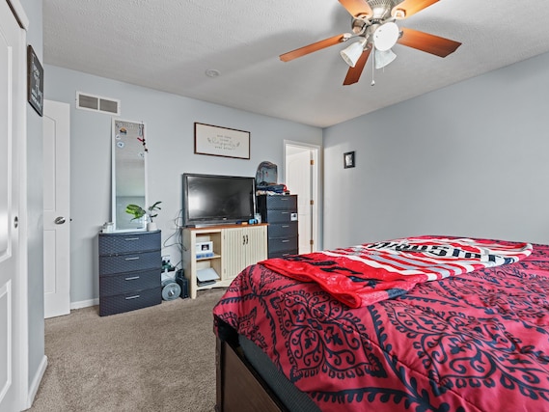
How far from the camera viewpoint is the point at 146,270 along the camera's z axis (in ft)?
8.83

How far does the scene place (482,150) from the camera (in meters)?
2.84

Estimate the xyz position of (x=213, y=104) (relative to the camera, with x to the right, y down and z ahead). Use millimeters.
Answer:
(-851, -1411, 3570)

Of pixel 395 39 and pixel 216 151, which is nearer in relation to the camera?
pixel 395 39

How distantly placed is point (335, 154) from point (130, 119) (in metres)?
3.17

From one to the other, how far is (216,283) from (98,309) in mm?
1242

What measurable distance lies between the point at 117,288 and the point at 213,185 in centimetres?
161

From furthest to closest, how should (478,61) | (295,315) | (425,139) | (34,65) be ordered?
(425,139) → (478,61) → (34,65) → (295,315)

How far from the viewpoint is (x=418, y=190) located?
3.40 m

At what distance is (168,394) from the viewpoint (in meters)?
1.47

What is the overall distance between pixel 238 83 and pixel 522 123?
292cm

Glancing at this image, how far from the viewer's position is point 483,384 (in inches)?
17.5

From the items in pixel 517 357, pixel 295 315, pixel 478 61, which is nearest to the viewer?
pixel 517 357

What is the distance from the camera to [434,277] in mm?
975

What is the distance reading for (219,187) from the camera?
11.4ft

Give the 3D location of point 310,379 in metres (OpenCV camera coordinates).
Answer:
(0.10, 0.48, 0.71)

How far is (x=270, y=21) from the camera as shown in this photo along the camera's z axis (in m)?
1.99

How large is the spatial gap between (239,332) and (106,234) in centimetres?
204

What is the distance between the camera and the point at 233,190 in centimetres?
360

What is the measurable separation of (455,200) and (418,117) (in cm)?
115

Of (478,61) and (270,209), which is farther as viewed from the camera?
(270,209)

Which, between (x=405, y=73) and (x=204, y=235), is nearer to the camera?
(x=405, y=73)

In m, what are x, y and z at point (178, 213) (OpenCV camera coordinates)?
(-1.23, 0.10, 3.28)
